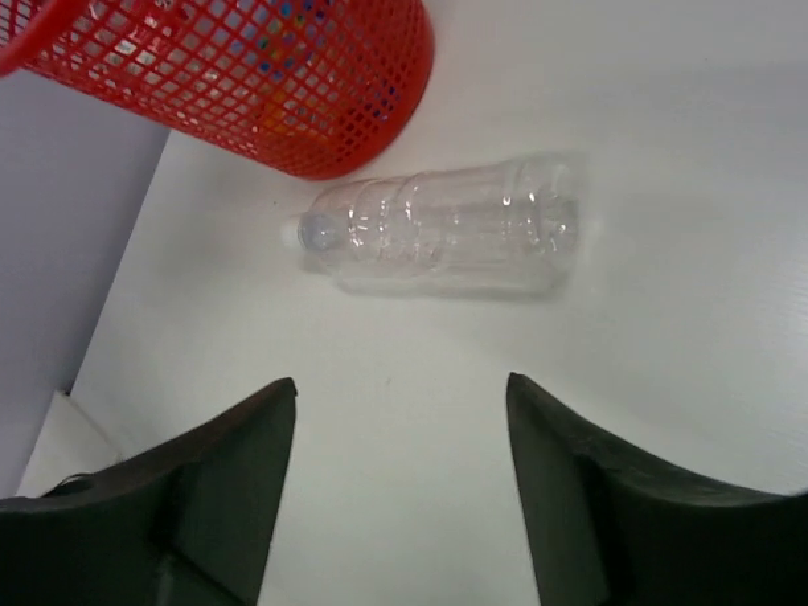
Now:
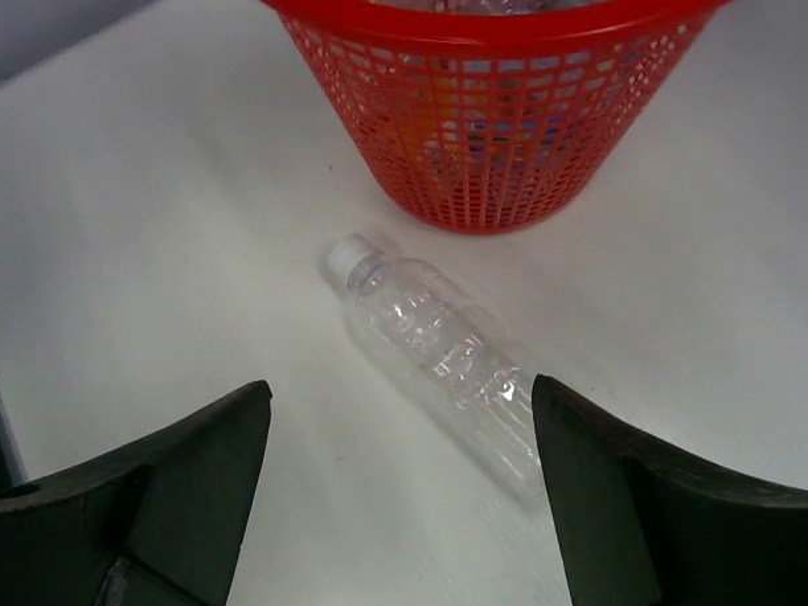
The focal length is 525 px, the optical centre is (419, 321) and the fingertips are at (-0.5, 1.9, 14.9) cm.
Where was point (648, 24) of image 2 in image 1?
out of view
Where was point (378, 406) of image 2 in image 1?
[395, 320]
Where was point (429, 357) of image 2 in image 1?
[405, 254]
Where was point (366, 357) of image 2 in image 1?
[368, 295]
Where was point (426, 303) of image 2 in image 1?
[371, 219]
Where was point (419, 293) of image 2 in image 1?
[358, 213]
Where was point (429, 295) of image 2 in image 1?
[366, 211]
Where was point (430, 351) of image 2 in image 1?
[402, 249]
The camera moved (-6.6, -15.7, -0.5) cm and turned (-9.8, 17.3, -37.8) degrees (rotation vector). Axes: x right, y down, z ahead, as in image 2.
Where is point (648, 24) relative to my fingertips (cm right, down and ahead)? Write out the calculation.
In image 1: out of view, so can't triangulate
Estimated depth: about 15.0 cm
Right of the camera: about 6.7 cm
Down from the camera: about -8.6 cm
From the fingertips = (right, down, depth) - fingertips = (6.7, -8.6, 15.0) - (-0.5, 1.9, 14.9) = (7.2, -10.5, 0.1) cm
Would the fingertips close on that exact spot? no
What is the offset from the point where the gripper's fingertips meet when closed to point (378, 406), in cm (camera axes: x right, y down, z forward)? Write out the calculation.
In image 1: (395, 320)
Lens distortion: small
Without the rotation = (395, 320) rotated by (9.8, -17.3, 37.8) degrees = (275, 163)
Parallax in y = 163 - 406 = -243 px
Pixels from centre = 163 - 321 = -158 px
Depth = (focal length * move down - pixels from centre * move ahead) / parallax = (525 * (-15.7) - (-158) * (-0.5)) / (-243) = (-8242.5 - 79) / (-243) = -8321.5 / (-243) = 34.2 cm
Right of the camera = (x - centre x) * depth / focal length = (378 - 419) * 34.2 / 525 = -2.7 cm
Down from the camera = (y - centre y) * depth / focal length = (406 - 321) * 34.2 / 525 = 5.5 cm
From the fingertips = (right, down, depth) - fingertips = (-2.7, 5.5, 34.2) - (-0.5, 1.9, 14.9) = (-2.2, 3.6, 19.3) cm
Would the fingertips close on that exact spot? no
